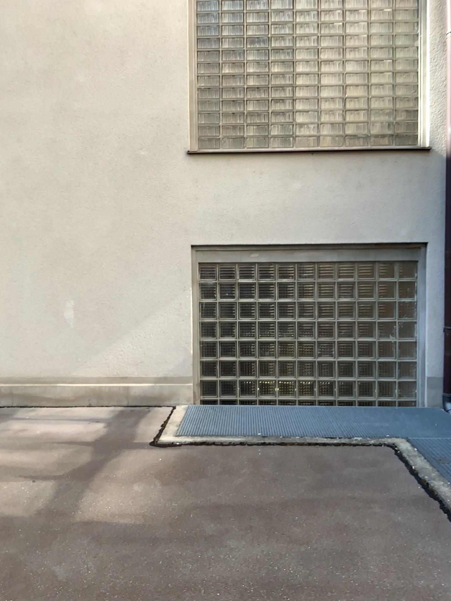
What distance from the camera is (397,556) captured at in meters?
2.45

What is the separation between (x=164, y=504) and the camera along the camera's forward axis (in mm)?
3041

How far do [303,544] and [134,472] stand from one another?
4.69ft

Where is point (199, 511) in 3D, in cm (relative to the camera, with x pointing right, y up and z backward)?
(-16, -124, -294)

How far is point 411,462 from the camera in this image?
3.62m

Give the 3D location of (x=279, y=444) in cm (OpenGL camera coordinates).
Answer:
(43, -118, -411)

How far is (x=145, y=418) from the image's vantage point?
4.80 metres

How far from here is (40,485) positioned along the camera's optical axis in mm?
3312

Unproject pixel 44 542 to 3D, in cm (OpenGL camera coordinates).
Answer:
(-95, -127, -263)

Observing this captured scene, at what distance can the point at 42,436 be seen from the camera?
14.0 ft

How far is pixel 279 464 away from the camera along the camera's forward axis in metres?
3.66

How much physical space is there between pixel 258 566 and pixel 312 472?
1.21 meters

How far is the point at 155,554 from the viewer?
251cm

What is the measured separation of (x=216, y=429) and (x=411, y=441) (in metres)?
1.63

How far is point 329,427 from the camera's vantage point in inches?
176
